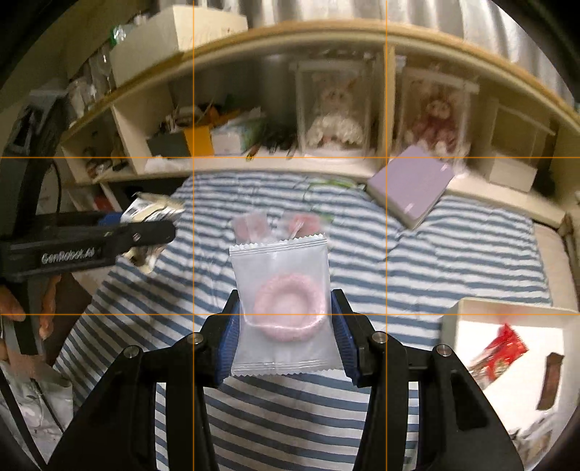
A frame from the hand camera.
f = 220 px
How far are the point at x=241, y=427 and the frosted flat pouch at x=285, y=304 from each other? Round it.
about 16cm
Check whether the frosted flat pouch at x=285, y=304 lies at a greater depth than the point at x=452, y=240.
no
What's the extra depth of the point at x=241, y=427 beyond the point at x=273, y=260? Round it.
about 3cm
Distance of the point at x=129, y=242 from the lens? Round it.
about 12cm
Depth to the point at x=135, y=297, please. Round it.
about 25cm
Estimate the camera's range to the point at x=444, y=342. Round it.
about 17cm
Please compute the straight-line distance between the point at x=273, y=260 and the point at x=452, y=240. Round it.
about 28cm
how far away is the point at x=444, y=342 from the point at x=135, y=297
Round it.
about 38cm
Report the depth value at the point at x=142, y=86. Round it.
about 33cm
